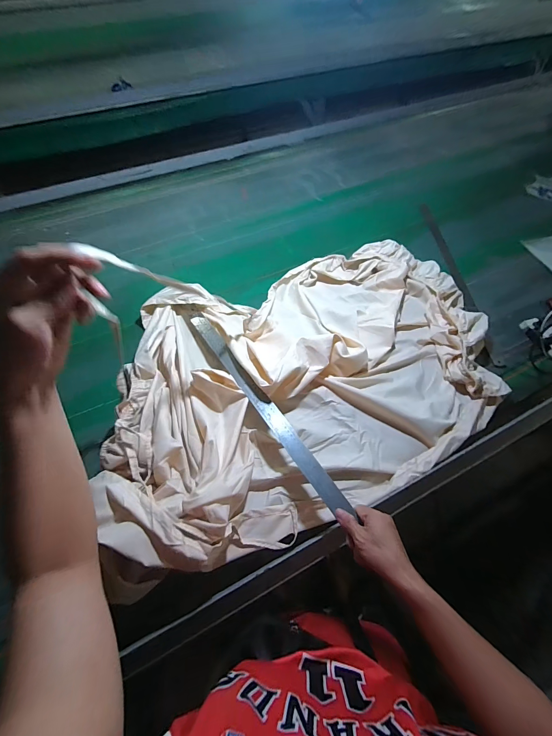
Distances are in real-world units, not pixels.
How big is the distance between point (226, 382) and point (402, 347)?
0.446m

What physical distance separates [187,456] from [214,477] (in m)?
0.087

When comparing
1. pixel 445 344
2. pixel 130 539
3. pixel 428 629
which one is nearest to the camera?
pixel 428 629

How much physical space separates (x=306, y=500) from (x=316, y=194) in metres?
0.984

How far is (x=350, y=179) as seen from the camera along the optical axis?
3.690 ft

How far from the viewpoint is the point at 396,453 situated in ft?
2.153

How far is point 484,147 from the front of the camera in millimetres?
1225

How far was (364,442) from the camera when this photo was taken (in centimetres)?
66.7

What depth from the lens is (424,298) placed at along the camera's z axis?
2.724 feet

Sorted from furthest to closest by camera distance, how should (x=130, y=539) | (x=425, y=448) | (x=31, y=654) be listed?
(x=425, y=448), (x=130, y=539), (x=31, y=654)

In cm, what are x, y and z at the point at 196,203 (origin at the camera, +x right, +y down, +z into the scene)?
(-26.1, -54.1, 100.9)

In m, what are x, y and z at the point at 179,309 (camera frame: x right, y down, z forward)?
(-0.254, -0.154, 0.807)

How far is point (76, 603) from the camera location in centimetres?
28.6

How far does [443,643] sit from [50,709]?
43.0 centimetres

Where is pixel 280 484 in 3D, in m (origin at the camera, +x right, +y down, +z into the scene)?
(0.009, 0.234, 0.619)

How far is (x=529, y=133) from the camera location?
120.9cm

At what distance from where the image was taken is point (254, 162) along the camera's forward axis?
3.922 feet

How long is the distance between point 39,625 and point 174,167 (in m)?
1.326

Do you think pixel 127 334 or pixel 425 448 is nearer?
pixel 425 448

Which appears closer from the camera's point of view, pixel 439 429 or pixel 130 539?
pixel 130 539

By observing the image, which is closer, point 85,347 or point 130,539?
point 130,539

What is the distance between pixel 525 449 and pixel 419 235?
3.698 ft

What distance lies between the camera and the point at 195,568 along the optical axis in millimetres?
507
